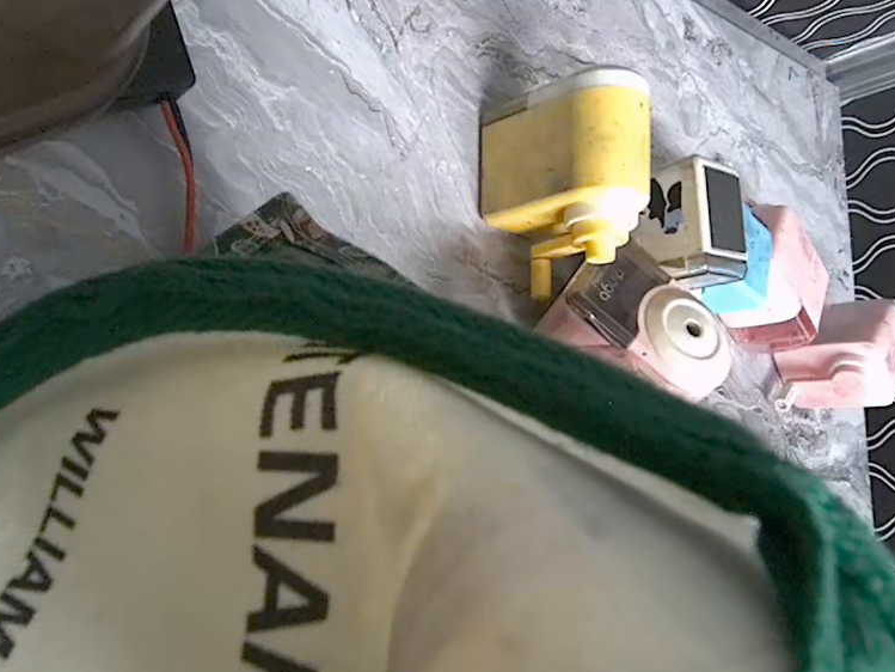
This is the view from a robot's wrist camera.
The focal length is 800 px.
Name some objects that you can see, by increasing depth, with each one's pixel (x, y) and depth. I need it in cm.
- yellow bottle: [565, 163]; 39.4 cm
- small white box: [693, 225]; 42.5 cm

